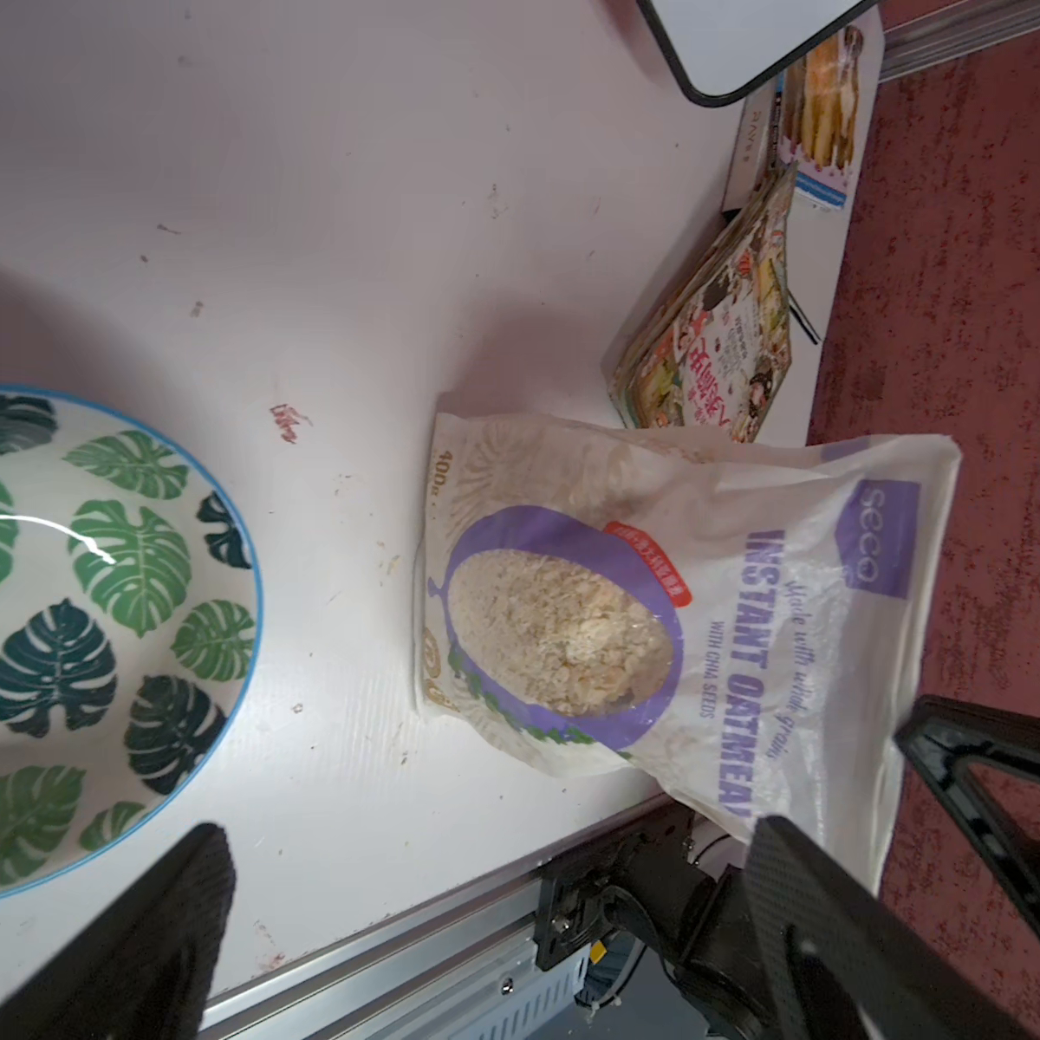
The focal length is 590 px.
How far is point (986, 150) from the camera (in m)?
0.587
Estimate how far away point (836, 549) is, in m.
0.178
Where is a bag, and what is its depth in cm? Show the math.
Pixel: (672, 604)
Opposite edges: (421, 576), (918, 664)
Span in the image = sqrt((918 - 421)**2 + (664 - 576)**2) = 505 px
Real span ~ 18.8 cm
Depth = focal length * real span / span in the image = 590 * 18.8 / 505 = 22.0 cm
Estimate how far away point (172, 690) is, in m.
0.188
